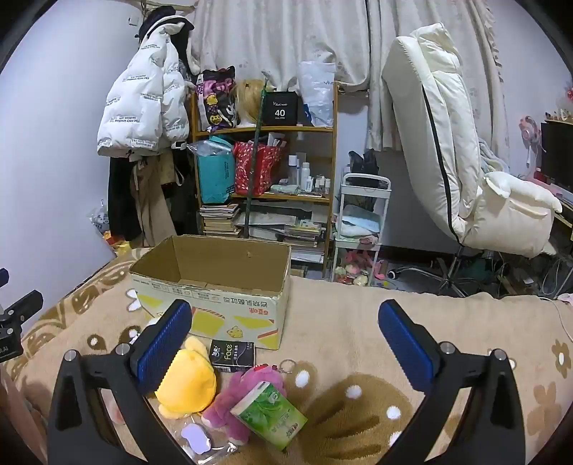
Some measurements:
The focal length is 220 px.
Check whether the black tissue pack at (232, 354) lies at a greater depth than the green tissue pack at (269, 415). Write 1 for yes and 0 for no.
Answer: 1
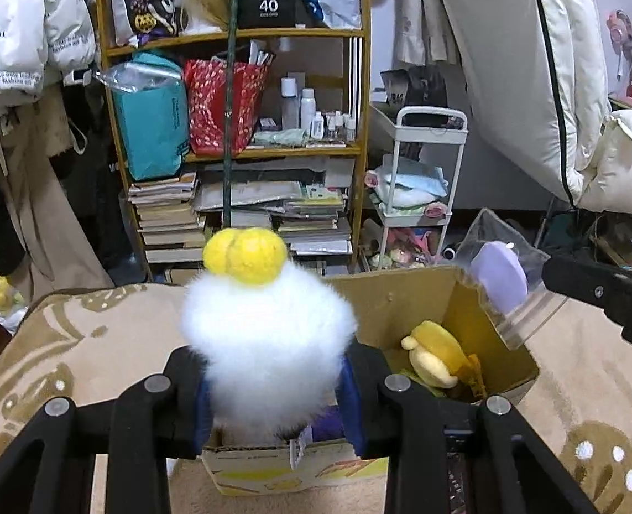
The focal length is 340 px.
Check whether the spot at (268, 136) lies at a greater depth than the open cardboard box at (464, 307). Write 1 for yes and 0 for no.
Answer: 1
